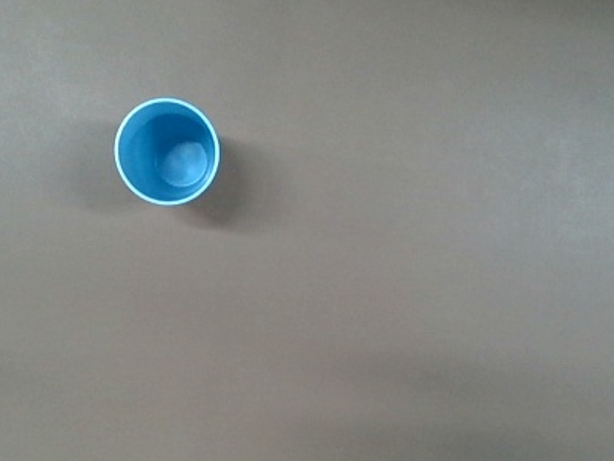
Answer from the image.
Give the pixel coordinates of the cup. If something is missing from the image, reply "unknown".
x=168, y=152
How far apart are pixel x=223, y=301 and pixel x=83, y=295 in real space, point to point, in cm? No need to be exact.
About 13 cm, straight-line.
Say the depth of pixel x=183, y=275. Answer in cm. No need to be exact.
Maybe 55 cm.
